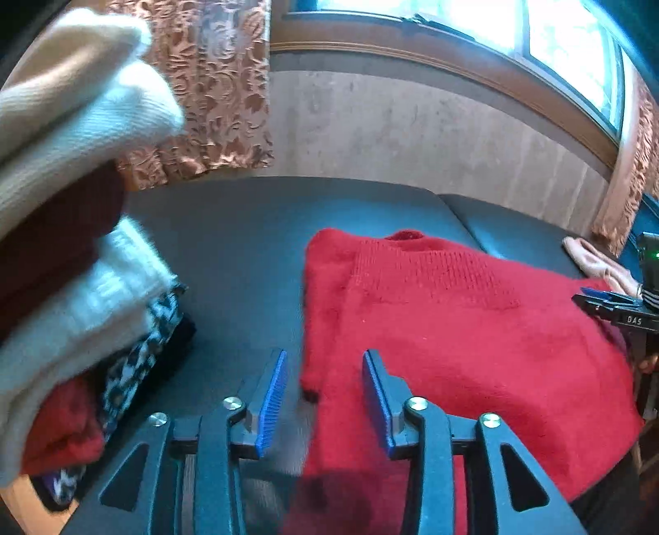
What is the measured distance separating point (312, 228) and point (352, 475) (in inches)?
8.71

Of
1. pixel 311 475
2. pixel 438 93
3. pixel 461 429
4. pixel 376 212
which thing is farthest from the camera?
pixel 438 93

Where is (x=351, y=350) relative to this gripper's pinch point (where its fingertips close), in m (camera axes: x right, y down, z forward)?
(0.015, 0.004, 0.010)

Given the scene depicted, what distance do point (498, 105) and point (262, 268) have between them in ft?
2.40

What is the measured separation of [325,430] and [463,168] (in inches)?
28.95

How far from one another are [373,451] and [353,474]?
0.61 inches

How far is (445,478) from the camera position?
0.04 m

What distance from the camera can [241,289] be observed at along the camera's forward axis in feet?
0.62

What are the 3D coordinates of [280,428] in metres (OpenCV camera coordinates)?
(-0.025, 0.078, 0.119)

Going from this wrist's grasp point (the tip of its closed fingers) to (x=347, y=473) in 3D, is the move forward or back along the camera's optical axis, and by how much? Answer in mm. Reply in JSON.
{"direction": "back", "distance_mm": 37}

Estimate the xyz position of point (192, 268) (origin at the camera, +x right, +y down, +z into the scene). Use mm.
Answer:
(-120, -13, 204)

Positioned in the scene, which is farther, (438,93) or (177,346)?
(438,93)

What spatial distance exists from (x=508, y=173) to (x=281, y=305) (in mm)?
780

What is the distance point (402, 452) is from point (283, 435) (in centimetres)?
7.8

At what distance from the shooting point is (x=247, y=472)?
98 mm

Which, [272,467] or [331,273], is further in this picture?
[331,273]

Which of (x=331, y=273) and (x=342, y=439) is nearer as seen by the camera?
(x=342, y=439)

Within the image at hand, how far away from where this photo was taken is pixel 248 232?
0.811 ft

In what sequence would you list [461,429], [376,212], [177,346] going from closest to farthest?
[461,429]
[177,346]
[376,212]

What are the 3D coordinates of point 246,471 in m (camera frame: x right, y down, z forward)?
(-0.041, 0.096, 0.098)

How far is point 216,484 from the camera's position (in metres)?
0.04

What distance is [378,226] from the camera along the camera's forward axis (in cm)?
27.1

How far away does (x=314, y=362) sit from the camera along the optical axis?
14.2cm

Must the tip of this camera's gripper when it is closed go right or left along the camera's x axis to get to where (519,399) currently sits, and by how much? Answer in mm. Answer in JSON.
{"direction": "right", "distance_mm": 106}

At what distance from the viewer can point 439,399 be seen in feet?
0.37

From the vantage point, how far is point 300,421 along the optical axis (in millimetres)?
123

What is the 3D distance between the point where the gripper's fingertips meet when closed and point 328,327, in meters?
0.03
